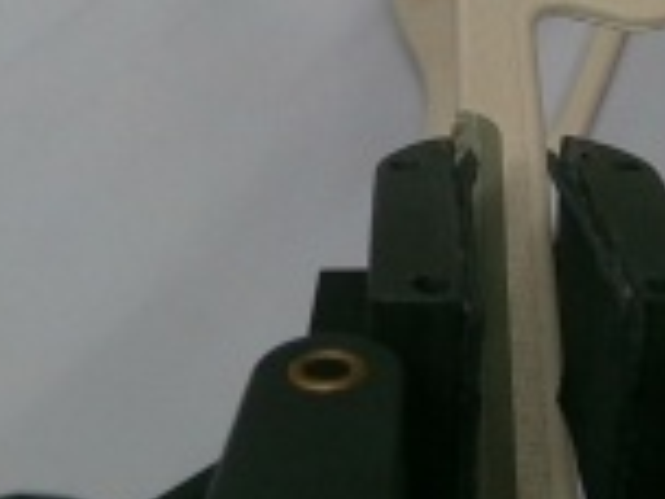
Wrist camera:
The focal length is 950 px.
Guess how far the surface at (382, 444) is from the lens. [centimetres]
The depth is 6.5 centimetres.
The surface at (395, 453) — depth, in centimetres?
Its depth is about 6.4 centimetres.
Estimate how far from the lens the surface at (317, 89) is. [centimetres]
That's 22.6 centimetres.
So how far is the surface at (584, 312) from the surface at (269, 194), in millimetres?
Around 140 millimetres.
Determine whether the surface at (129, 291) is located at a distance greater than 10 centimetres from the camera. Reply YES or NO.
YES.
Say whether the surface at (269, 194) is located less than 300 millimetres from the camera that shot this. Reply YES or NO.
YES.
